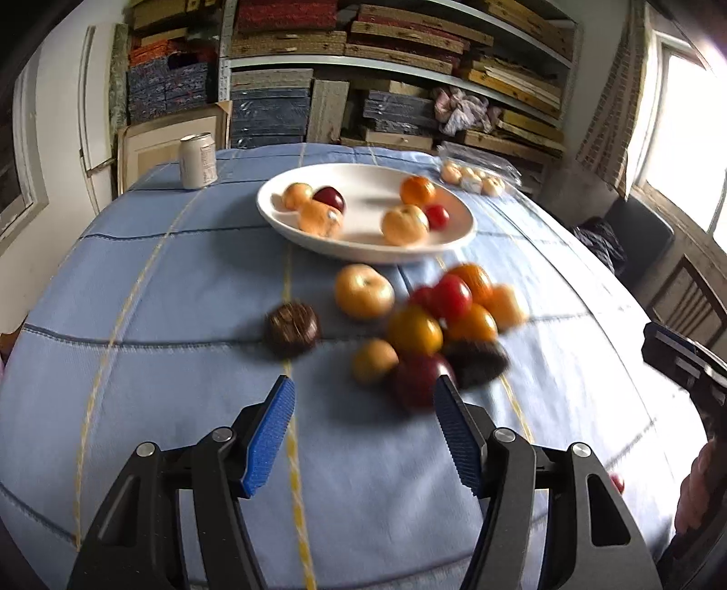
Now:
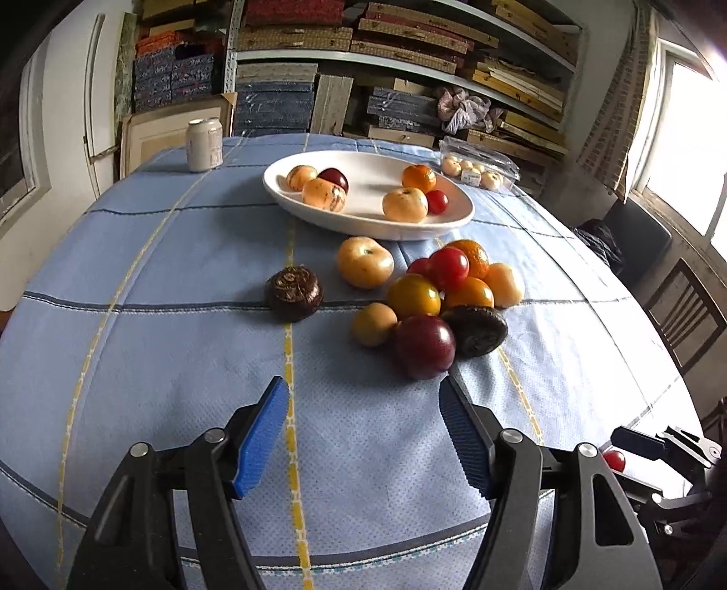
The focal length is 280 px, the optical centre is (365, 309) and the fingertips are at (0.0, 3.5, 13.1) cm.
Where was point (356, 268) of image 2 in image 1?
[353, 301]
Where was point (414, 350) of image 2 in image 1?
[414, 387]
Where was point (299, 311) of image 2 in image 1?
[296, 349]
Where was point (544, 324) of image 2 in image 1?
[547, 344]
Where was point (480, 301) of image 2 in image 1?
[482, 331]
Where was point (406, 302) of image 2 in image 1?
[407, 338]
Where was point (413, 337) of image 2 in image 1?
[413, 375]
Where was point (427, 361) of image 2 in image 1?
[427, 398]
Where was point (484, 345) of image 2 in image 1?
[486, 378]
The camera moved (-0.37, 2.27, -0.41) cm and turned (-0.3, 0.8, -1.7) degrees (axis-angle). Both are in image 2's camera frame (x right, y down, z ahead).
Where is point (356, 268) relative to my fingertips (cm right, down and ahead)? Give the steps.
Match in image 1: (353, 301)
Lens distortion: small
With the camera's turn undone = (353, 301) rotated by (0.3, -0.8, 1.7) degrees = (349, 299)
Shift in y = 299 - 268 = 31 px
Pixels from centre = 299 - 309 = -10 px
Depth = (focal length * move down - pixels from centre * move ahead) / shift = (280 * 2.27 - (-10) * (-0.41)) / 31 = (635.6 - 4.1) / 31 = 631.5 / 31 = 20.4 cm
Right of the camera = (x - centre x) * depth / focal length = (356 - 365) * 20.4 / 280 = -0.7 cm
Down from the camera = (y - centre y) * depth / focal length = (268 - 309) * 20.4 / 280 = -3.0 cm
From the fingertips = (right, down, depth) - fingertips = (-0.7, -3.0, 20.4) - (0.0, 3.5, 13.1) = (-0.7, -6.5, 7.3) cm
Between the fingers? no
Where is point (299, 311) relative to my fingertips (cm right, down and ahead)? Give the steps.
Match in image 1: (296, 349)
Lens distortion: small
With the camera's turn undone = (296, 349) rotated by (0.3, -0.8, 1.7) degrees = (291, 346)
Shift in y = 346 - 311 = 35 px
Pixels from centre = 346 - 309 = 37 px
Depth = (focal length * move down - pixels from centre * move ahead) / shift = (280 * 2.27 - 37 * (-0.41)) / 35 = (635.6 - (-15.17)) / 35 = 650.77 / 35 = 18.6 cm
Right of the camera = (x - centre x) * depth / focal length = (299 - 365) * 18.6 / 280 = -4.4 cm
Down from the camera = (y - centre y) * depth / focal length = (311 - 309) * 18.6 / 280 = 0.1 cm
From the fingertips = (right, down, depth) - fingertips = (-4.4, 0.1, 18.6) - (0.0, 3.5, 13.1) = (-4.4, -3.4, 5.5) cm
Between the fingers? no
